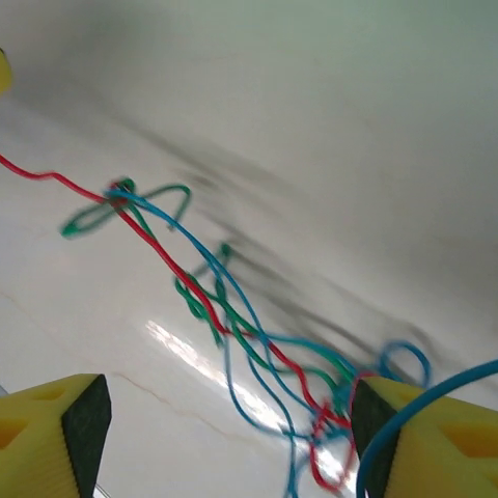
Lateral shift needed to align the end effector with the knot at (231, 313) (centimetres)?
right by 0.1 cm
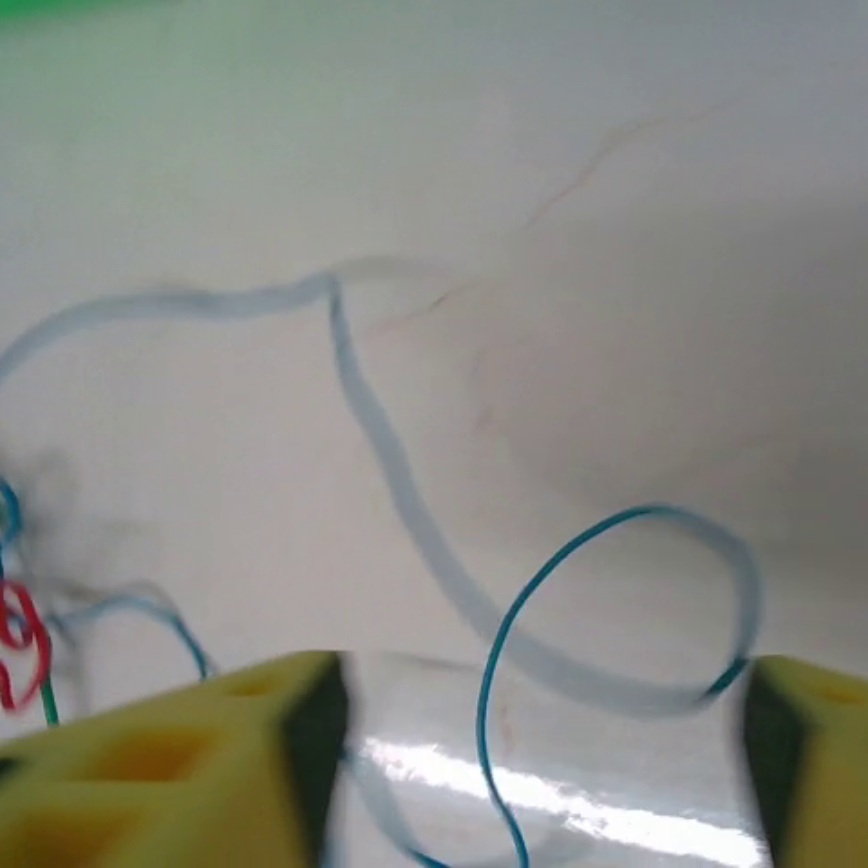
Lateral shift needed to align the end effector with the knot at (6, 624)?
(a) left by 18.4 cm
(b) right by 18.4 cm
a
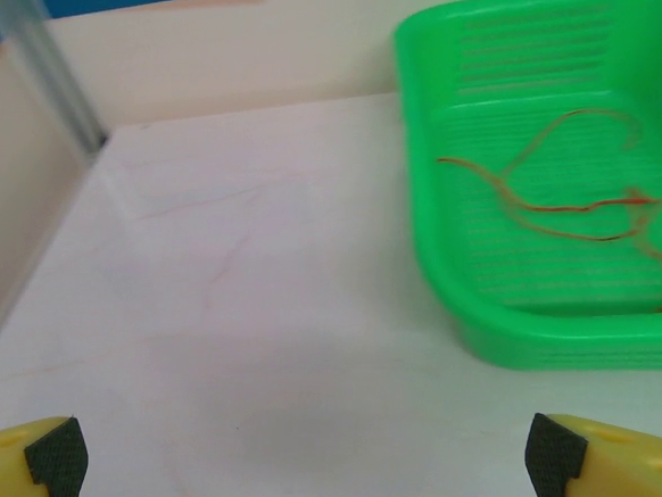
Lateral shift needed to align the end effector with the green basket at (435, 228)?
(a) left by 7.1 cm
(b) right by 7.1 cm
b
